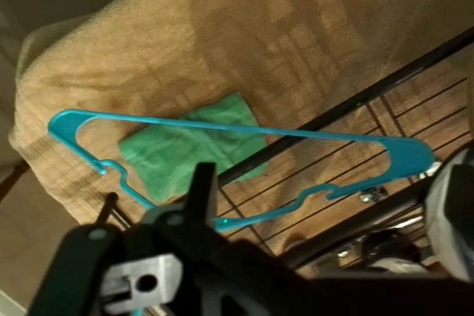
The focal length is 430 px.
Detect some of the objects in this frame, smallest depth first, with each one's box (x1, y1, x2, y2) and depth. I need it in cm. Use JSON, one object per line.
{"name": "blue plastic hanger", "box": [48, 109, 435, 232], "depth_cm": 41.3}
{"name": "green cloth", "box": [119, 93, 266, 203], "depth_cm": 60.0}

